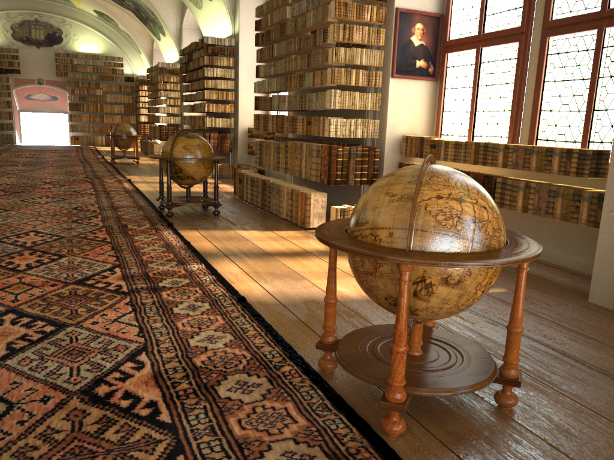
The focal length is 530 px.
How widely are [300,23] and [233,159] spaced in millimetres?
7585

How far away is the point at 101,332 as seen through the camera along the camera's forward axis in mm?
3937

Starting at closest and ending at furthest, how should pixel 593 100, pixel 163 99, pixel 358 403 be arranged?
1. pixel 358 403
2. pixel 593 100
3. pixel 163 99

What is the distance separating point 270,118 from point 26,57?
23849 mm

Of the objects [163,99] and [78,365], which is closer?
[78,365]

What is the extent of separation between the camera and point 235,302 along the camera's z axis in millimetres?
4685

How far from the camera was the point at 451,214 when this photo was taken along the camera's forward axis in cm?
270

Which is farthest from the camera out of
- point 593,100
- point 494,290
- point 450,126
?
point 450,126

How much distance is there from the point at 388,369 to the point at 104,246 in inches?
181

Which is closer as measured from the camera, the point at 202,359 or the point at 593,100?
the point at 202,359

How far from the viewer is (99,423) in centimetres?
278

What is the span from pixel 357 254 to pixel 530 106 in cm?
522

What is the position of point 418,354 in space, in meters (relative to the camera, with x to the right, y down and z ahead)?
(0.68, 0.69, 3.23)

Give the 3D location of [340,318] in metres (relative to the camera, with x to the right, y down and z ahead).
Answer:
(0.28, 0.66, 4.46)

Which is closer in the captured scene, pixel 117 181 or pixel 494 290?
pixel 494 290

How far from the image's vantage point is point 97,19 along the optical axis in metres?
28.9

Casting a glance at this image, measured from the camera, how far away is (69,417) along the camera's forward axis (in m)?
2.81

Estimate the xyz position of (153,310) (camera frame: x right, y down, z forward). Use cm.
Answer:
(-128, 58, 442)

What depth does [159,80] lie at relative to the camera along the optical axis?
2155 cm

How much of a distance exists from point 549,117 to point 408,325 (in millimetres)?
4765

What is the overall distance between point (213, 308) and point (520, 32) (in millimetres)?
5313

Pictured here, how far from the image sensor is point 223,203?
10509mm

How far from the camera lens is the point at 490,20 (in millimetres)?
7341
